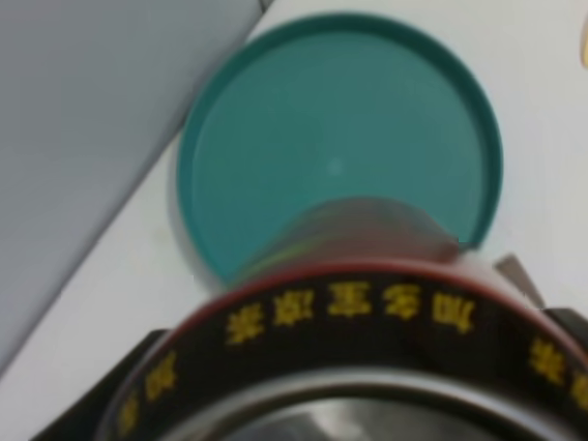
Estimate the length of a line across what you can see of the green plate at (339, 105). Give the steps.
Actual size ≈ 21.6 cm
Opposite edges: (178, 163), (493, 116)
Apparent size = √((493 − 178)² + (163 − 116)²) = 318 px
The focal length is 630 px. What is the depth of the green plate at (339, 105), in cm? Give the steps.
Depth = focal length × actual size / apparent size = 630 × 21.6 / 318 = 42.8 cm
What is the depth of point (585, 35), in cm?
46.2
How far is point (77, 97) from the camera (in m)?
0.34
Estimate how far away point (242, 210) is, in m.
0.43
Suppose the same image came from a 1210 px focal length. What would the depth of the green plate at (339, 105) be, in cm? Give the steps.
Depth = focal length × actual size / apparent size = 1210 × 21.6 / 318 = 82.2 cm
